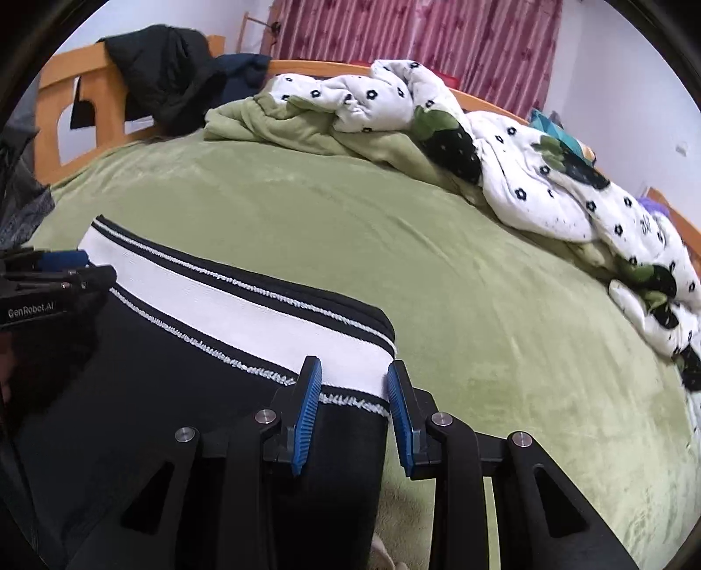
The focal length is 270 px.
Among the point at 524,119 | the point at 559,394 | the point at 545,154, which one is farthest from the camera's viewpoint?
the point at 524,119

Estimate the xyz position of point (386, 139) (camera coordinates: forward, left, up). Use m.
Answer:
(0.511, -0.066, 0.344)

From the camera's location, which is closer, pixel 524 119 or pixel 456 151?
pixel 456 151

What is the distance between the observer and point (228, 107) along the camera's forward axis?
0.563 m

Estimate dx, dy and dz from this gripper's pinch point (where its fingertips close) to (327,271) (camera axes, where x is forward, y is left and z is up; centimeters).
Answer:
(12.6, 2.9, 6.1)

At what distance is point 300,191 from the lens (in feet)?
1.241

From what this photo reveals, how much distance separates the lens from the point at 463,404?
0.592 ft

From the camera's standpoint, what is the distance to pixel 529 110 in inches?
59.73

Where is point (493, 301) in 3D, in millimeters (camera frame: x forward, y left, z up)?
(278, -156, -5)

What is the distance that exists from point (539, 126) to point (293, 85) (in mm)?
772

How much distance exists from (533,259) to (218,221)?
1.589ft

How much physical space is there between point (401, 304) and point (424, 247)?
113 millimetres

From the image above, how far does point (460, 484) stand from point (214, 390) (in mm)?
102

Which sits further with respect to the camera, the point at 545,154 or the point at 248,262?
the point at 545,154

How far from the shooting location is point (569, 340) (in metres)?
0.259

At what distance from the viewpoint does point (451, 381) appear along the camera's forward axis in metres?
0.193

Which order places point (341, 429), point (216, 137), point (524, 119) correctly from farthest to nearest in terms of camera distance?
1. point (524, 119)
2. point (216, 137)
3. point (341, 429)

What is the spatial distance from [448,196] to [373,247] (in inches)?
11.68

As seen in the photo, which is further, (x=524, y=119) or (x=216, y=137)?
(x=524, y=119)

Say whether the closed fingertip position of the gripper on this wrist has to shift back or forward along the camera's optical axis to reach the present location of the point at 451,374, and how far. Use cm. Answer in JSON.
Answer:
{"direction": "forward", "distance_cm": 6.9}

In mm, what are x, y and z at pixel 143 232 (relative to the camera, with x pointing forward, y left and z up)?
(248, 262, 80)

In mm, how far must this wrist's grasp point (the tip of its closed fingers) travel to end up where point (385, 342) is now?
20

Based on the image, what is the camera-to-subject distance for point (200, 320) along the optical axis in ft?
0.405

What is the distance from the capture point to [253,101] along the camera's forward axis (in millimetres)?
544

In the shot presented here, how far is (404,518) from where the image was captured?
116mm

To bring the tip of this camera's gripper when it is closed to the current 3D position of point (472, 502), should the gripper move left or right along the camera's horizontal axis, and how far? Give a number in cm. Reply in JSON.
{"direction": "right", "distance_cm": 2.5}

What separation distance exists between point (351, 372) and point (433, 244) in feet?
0.865
